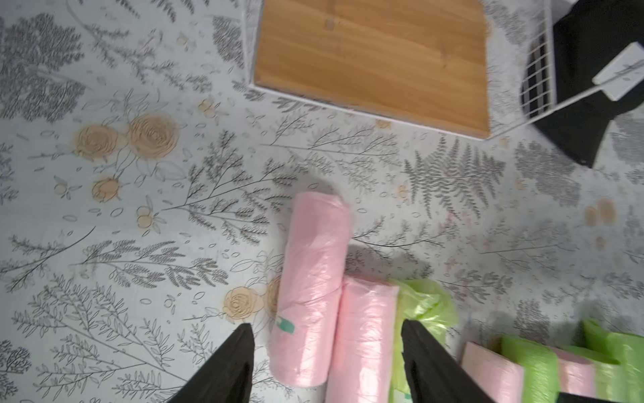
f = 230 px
Suppose the robot wants the green roll at (531, 354) to leave its view as fast as possible. Should it rotate the camera right or left?
1) left 2) right
Answer: 1
On which side of the green roll at (531, 354), right or left as the camera sees it, should a brace go so it doesn't tip when the gripper pushes it sideways?
1) left 2) right
Answer: 2
